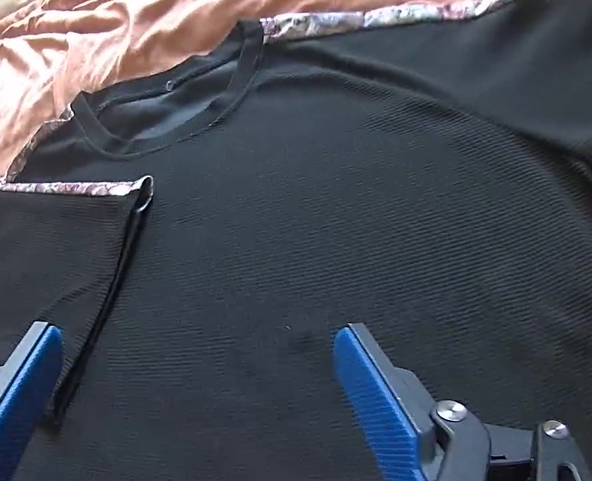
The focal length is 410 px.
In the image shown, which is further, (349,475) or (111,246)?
(111,246)

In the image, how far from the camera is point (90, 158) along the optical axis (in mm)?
388

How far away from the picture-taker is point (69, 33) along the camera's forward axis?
486 millimetres

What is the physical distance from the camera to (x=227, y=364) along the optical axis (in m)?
0.246

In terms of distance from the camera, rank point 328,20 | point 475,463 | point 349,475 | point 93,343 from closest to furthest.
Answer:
point 475,463 → point 349,475 → point 93,343 → point 328,20

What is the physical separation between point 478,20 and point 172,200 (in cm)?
31.9

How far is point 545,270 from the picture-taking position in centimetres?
21.5

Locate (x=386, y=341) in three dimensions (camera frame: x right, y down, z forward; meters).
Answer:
(0.052, 0.055, 0.227)

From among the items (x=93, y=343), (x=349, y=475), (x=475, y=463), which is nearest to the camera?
(x=475, y=463)

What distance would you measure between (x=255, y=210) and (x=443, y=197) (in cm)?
12.9

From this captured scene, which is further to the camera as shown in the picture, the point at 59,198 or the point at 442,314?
the point at 59,198

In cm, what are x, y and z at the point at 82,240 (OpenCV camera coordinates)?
(-17.3, 0.1, 31.6)

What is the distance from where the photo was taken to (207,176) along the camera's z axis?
32.5 centimetres

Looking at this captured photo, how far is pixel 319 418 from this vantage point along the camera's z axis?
0.215 m

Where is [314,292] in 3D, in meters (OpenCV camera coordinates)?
(0.012, 0.031, 0.255)

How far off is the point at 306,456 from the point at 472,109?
25.4cm

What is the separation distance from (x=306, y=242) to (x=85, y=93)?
12.89 inches

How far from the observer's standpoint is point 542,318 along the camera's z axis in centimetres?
20.3

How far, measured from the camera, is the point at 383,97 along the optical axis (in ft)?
1.031

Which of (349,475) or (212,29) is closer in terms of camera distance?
(349,475)

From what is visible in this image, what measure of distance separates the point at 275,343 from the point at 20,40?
678 millimetres

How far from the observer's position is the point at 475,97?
288mm

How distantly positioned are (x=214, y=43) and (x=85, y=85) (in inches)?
6.65
